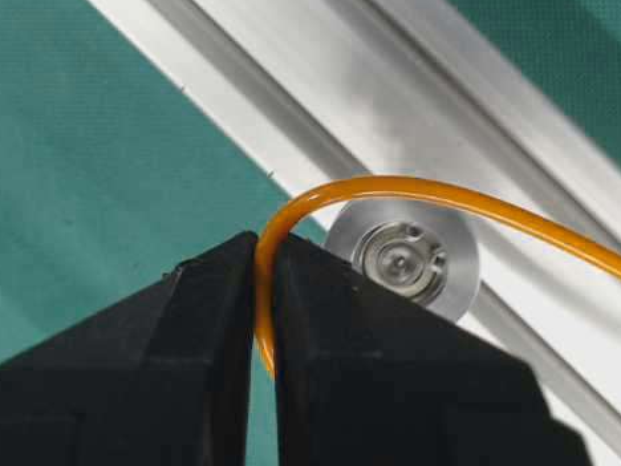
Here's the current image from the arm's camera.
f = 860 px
[request] What's the range from the camera to the surface at (575, 170) (centimeters)? Roughly is fine.
[reply] 20
[request] distance from camera to the surface at (389, 392) (centimeters)? Roughly is fine.
[reply] 8
[request] depth of the surface at (24, 333)
[centimeters] Roughly is fine.
[reply] 27
[request] Now find how far the surface at (24, 333) is from the surface at (254, 49). [centimeters] Roughly is fine.
[reply] 12
[request] How far is the surface at (575, 170) away from the surface at (389, 392) (centimeters)? Roughly is fine.
[reply] 14
[request] What is the depth value of the surface at (569, 161) (centimeters)? Roughly is fine.
[reply] 20
[request] How far away from the viewer does the surface at (254, 49) sit (centimeters)? Roughly is fine.
[reply] 21
[request] What is the Euclidean distance between the surface at (569, 161) and the surface at (518, 53) (centimeters)? Roughly is fine.
[reply] 4
